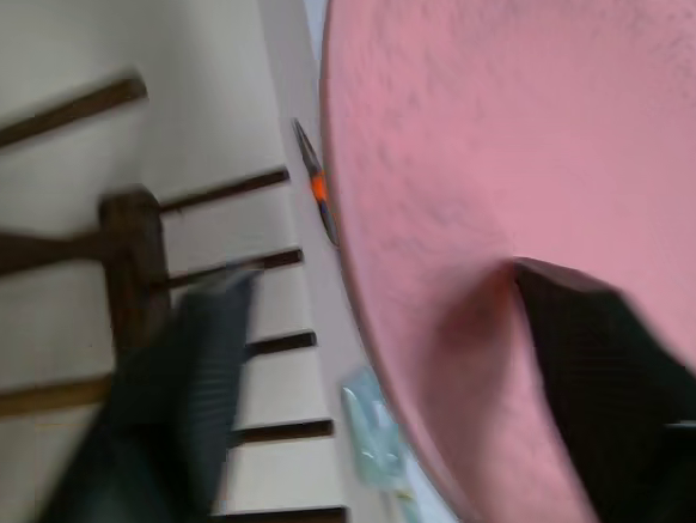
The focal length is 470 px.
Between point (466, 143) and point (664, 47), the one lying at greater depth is point (664, 47).
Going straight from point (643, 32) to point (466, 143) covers 9.3 cm.
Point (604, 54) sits 15.1 cm from the camera.
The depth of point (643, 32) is 15.5 cm.
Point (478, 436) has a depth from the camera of 9.5 cm.
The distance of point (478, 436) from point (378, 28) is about 8.9 cm.
